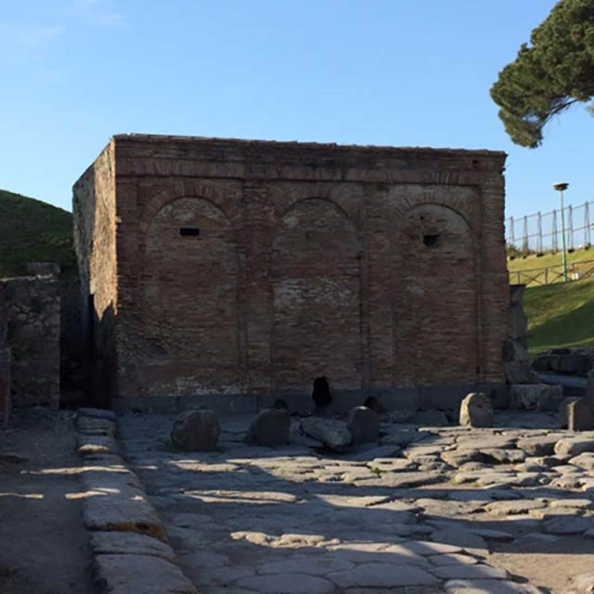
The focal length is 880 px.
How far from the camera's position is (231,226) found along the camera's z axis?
15797 mm

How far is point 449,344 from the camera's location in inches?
664

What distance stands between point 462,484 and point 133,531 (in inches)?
163

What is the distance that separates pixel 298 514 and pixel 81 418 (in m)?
5.94

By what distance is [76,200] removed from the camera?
20.0 meters

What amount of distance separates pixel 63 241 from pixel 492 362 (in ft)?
36.8

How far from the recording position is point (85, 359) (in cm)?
1791

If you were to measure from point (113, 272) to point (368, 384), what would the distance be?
5.04 metres

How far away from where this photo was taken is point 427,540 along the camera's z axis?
6.18m

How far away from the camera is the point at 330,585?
4941mm

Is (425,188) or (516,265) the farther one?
(516,265)

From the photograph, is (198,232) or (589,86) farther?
(589,86)

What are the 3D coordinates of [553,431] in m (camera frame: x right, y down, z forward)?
(3.60, 1.89, 12.33)

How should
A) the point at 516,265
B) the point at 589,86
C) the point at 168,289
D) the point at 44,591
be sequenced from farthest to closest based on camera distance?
the point at 516,265
the point at 589,86
the point at 168,289
the point at 44,591

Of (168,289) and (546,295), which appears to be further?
(546,295)

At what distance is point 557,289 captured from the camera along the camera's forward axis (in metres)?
33.9

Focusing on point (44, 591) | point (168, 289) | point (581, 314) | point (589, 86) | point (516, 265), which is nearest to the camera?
point (44, 591)

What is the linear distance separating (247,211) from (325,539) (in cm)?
1025

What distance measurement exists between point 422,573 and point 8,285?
32.6 ft

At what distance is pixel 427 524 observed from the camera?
22.1 ft

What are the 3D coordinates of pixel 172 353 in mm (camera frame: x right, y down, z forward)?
(-2165, 984, 15297)

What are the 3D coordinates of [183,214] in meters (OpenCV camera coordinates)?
(-2.01, -1.46, 15.60)

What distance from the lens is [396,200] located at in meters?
16.8
